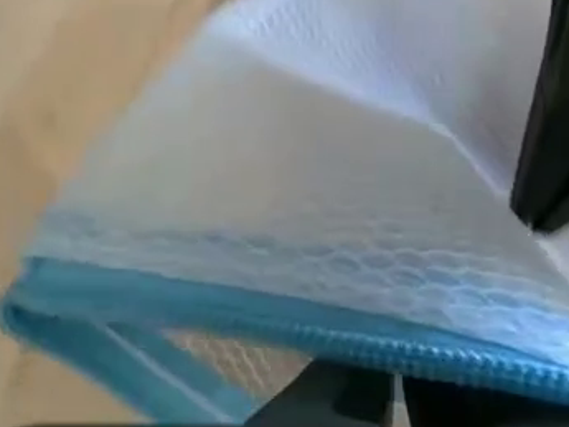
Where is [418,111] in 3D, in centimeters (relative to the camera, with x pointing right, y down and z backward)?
(3.6, -2.7, -14.1)

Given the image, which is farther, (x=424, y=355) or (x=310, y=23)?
(x=310, y=23)

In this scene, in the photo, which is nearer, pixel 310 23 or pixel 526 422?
pixel 526 422

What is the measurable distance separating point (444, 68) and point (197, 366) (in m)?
0.101

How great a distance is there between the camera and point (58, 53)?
0.164 m

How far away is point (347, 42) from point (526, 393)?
0.379 ft

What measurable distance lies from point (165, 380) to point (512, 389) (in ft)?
0.274

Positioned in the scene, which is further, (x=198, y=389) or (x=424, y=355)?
(x=198, y=389)

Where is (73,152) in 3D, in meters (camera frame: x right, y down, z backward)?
(-0.056, -0.016, -0.153)

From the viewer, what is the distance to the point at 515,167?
133mm

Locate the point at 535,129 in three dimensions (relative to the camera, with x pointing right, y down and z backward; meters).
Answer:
(0.054, -0.018, -0.110)

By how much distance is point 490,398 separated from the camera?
0.199 feet

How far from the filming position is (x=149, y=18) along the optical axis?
0.535 feet

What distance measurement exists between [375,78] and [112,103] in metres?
0.073

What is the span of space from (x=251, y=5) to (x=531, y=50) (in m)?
0.081

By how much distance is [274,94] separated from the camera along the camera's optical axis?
140 millimetres

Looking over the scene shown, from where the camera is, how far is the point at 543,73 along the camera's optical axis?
0.105 meters

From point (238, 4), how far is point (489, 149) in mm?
84

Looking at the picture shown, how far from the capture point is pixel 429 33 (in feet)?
0.489

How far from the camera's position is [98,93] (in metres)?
0.158

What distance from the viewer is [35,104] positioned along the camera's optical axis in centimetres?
15.9
